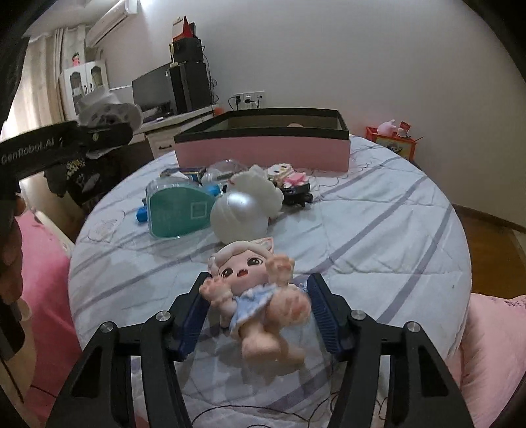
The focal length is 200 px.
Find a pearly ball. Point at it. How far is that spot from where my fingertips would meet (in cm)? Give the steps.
Where the fingertips would meet: pixel (260, 281), depth ~ 12.9 cm
Pearly ball: pixel (238, 217), depth ~ 13.8 cm
Ahead = object depth - fingertip depth = 13.8 - 12.9 = 0.9 cm
Right of the fingertips ~ -1.5 cm
Down from the fingertips ~ -4.2 cm
Total distance = sqrt(ahead**2 + right**2 + down**2) = sqrt(0.9**2 + (-1.5)**2 + (-4.2)**2) = 4.5 cm
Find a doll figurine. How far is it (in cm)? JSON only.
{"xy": [254, 298], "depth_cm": 8.5}
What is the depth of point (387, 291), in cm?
10.7
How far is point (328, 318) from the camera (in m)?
0.075
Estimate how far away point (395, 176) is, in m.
0.226
